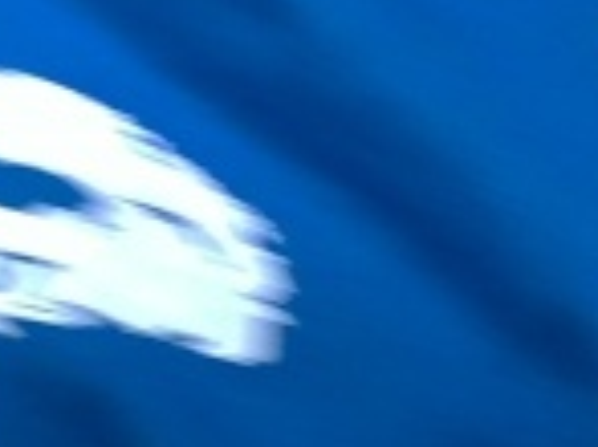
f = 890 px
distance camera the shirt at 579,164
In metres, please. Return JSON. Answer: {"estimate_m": 0.121}
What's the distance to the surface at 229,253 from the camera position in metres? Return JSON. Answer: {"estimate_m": 0.106}
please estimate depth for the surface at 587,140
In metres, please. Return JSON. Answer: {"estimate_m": 0.126}
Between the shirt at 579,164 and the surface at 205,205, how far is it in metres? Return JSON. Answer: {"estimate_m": 0.050}
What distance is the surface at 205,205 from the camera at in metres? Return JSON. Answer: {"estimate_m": 0.110}
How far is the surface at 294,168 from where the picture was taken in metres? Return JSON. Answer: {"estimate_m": 0.115}
